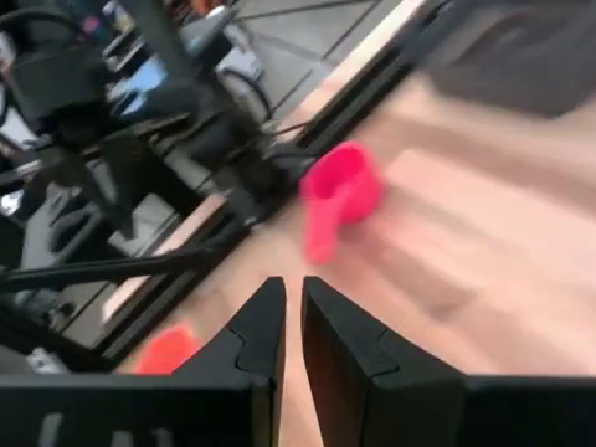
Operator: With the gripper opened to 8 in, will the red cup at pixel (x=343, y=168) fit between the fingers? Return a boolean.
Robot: true
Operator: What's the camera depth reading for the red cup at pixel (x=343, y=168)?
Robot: roughly 17.8 in
